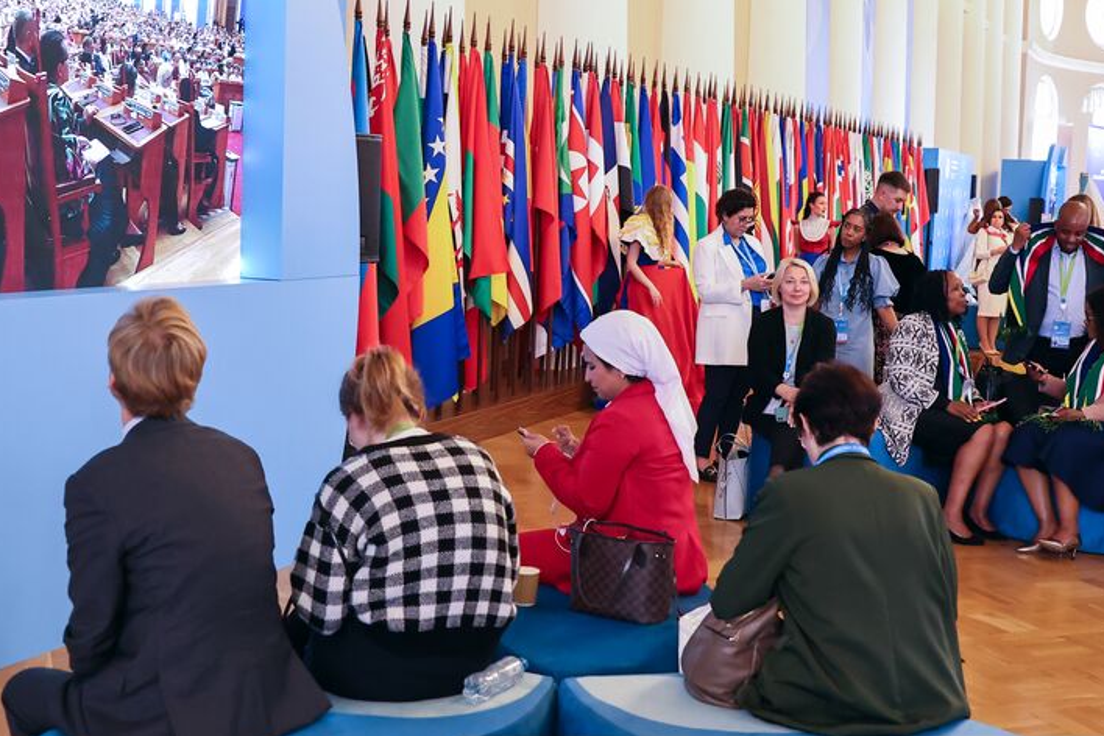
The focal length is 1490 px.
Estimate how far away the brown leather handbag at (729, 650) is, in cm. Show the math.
Endpoints: (709, 606), (709, 704)
Real size ~ 20.0 cm
Apparent size = 704 - 606 = 98 px
Depth = focal length * real size / apparent size = 1490 * 20.0 / 98 = 304.1 cm
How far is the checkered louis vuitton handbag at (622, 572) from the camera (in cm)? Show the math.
Endpoints: (570, 572), (675, 572)
Real size ~ 27.1 cm
Apparent size = 675 - 570 = 105 px
Depth = focal length * real size / apparent size = 1490 * 27.1 / 105 = 384.6 cm
